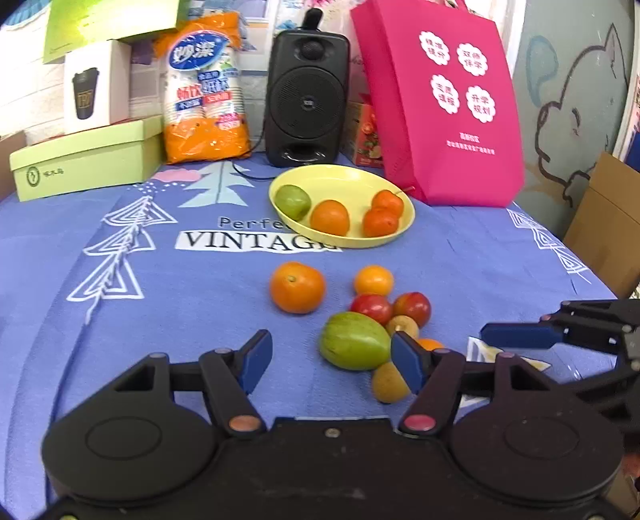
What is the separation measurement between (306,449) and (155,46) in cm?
57.8

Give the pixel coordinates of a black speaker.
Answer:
[306,98]

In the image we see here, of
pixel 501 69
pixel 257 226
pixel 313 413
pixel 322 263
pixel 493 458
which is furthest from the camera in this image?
pixel 501 69

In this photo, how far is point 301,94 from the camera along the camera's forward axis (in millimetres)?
399

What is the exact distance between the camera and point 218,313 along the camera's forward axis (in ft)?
0.708

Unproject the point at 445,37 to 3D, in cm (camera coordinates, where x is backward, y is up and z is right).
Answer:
(-40.3, 41.7, 21.2)

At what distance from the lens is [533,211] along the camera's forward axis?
869mm

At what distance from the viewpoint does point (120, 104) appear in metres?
0.359

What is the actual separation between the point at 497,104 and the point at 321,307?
51.4 cm

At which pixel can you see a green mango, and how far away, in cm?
[354, 340], 17.9 cm

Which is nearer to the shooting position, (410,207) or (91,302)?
(91,302)

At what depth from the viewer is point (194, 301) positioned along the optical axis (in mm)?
221

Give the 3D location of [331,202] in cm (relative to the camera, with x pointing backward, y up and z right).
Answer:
(-31.1, 6.4, 0.0)

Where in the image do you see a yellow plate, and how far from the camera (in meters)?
(344, 180), 0.435 meters

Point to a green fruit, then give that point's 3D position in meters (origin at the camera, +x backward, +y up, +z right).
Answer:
[293,201], at (-0.322, 0.068, -0.041)

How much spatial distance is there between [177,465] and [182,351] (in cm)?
16.0

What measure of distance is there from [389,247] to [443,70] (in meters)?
0.350

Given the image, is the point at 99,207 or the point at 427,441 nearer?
the point at 427,441

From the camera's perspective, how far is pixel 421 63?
38.7 centimetres

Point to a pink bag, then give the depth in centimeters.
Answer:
[440, 100], 40.6 centimeters

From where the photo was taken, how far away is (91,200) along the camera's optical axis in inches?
12.31

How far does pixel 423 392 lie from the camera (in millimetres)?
72
